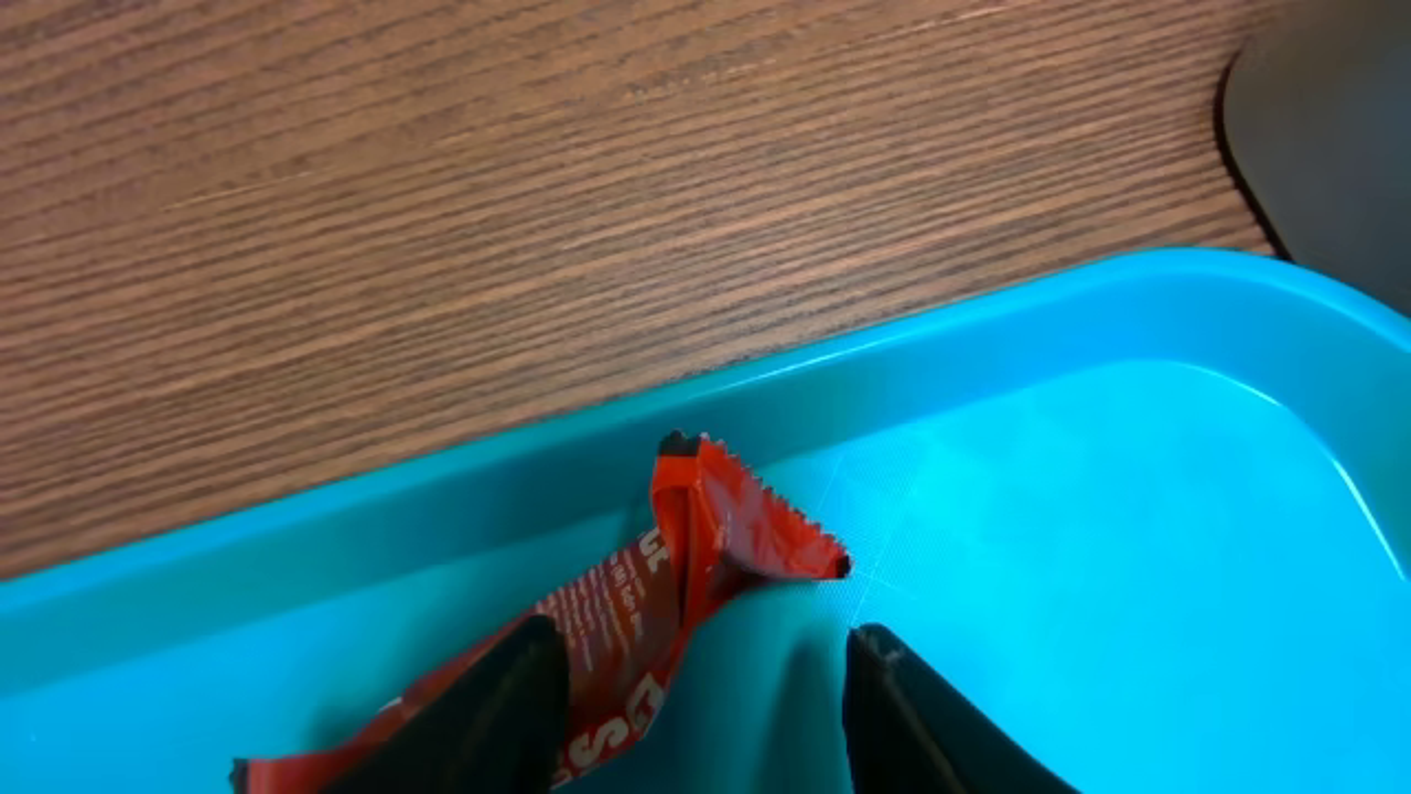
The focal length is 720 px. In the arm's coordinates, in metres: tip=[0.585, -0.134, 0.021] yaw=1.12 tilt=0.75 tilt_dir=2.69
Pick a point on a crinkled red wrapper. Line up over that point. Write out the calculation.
Crinkled red wrapper: at (733, 541)
Where the gripper would land: (702, 645)
Error right in the picture ≈ 0.004 m
Error up in the picture ≈ 0.014 m
Picture right, in the arm's axes = (cos(yaw), sin(yaw)) = (cos(1.12), sin(1.12)) = (0.436, 0.900)
Picture up, in the arm's axes = (-sin(yaw), cos(yaw)) = (-0.900, 0.436)
Move = error right × picture right + error up × picture up = 0.004 × (0.436, 0.900) + 0.014 × (-0.900, 0.436) = (-0.011, 0.010) m
New position = tip + move = (0.585, -0.134) + (-0.011, 0.010) = (0.574, -0.124) m
Distance to move = √((-0.011)² + 0.010²) = 0.015 m
Lined up before the move (within 0.02 m)? 0.015 < 0.02, so yes
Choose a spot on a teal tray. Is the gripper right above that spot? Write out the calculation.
Teal tray: at (1094, 453)
Where the gripper would land: (702, 645)
Error right in the picture ≈ 0.068 m
Error up in the picture ≈ 0.032 m
Picture right, in the arm's axes = (cos(yaw), sin(yaw)) = (cos(1.12), sin(1.12)) = (0.436, 0.900)
Picture up, in the arm's axes = (-sin(yaw), cos(yaw)) = (-0.900, 0.436)
Move = error right × picture right + error up × picture up = 0.068 × (0.436, 0.900) + 0.032 × (-0.900, 0.436) = (0.001, 0.075) m
New position = tip + move = (0.585, -0.134) + (0.001, 0.075) = (0.586, -0.059) m
Distance to move = √(0.001² + 0.075²) = 0.075 m
Lined up (within 0.02 m)? 0.075 ≥ 0.02, so no
